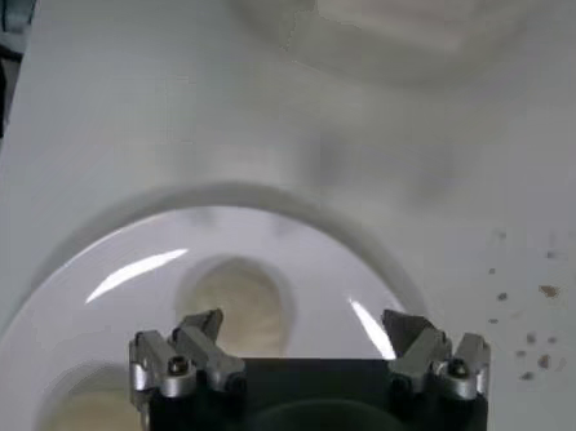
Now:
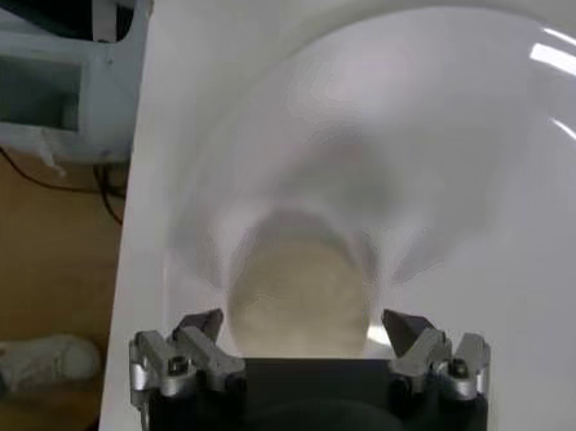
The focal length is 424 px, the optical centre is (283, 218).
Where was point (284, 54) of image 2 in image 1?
[104, 227]
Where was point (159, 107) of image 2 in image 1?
out of view
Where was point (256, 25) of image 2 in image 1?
[82, 201]
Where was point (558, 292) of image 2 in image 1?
hidden
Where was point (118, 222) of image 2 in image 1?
hidden
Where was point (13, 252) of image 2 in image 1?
out of view
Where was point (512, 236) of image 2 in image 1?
hidden
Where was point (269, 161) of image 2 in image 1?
[78, 321]
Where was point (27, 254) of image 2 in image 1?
out of view
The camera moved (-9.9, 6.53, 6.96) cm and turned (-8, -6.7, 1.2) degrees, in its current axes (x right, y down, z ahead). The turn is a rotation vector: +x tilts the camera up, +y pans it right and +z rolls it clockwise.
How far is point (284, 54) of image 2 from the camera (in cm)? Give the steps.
Match in image 1: (104, 227)
Lens distortion: small
With the camera's turn undone = (104, 227) rotated by (8, 6.7, -1.2) degrees = (159, 171)
Disparity in x = 159 - 284 = -125 px
Pixels from centre = 159 - 283 = -124 px
Depth = (focal length * move right - pixels from centre * move ahead) / disparity = (424 * (-9.9) - (-124) * 6.96) / (-125) = (-4197.6 - (-863.04)) / (-125) = -3334.56 / (-125) = 26.7 cm
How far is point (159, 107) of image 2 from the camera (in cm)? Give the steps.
Match in image 1: out of view, so can't triangulate
Depth ~ 26.7 cm
